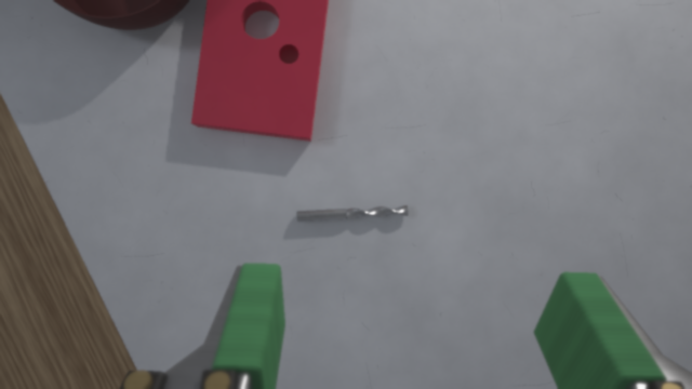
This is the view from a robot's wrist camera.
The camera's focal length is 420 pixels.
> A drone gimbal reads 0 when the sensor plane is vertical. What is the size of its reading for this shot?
88 degrees
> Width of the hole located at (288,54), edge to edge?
1.5 centimetres
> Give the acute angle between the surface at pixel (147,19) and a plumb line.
8 degrees
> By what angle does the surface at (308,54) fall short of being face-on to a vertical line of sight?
0 degrees
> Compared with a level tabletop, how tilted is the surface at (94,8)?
0 degrees
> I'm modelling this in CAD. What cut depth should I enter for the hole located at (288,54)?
1.0 centimetres
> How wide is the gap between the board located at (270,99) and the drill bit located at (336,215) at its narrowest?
5.2 centimetres
